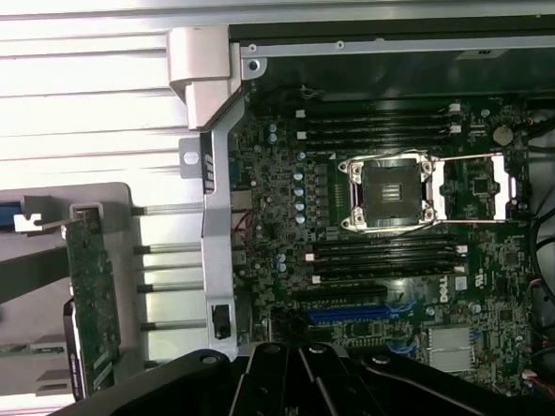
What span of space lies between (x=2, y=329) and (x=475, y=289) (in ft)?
1.568

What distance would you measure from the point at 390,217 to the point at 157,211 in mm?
233

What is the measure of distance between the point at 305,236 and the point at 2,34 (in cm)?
36.5

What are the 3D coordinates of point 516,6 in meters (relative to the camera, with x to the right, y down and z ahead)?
(0.241, -0.204, 0.374)

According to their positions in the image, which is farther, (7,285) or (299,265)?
(299,265)

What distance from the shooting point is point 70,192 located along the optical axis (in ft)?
1.192

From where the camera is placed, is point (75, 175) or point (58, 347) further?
point (75, 175)

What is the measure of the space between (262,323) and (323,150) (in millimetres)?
181

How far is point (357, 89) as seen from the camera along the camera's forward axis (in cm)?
32.6

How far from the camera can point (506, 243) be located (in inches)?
14.69

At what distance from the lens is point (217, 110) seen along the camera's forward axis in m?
0.210

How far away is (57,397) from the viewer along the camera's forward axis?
37.1cm

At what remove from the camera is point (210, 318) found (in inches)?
8.32

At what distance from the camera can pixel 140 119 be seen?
369 mm

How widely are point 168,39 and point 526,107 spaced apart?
0.352 m

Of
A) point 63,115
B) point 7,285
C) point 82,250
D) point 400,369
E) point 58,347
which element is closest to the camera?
point 400,369

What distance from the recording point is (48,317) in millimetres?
364

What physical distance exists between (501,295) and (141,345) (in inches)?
14.59

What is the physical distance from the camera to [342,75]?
265 mm

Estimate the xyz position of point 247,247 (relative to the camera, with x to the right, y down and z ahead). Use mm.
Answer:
(-29, 38, 357)

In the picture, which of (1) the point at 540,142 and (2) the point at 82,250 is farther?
(1) the point at 540,142

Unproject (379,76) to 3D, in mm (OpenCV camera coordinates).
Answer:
(77, -100, 280)

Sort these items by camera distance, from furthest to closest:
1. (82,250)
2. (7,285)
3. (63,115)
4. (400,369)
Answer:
(63,115), (82,250), (7,285), (400,369)
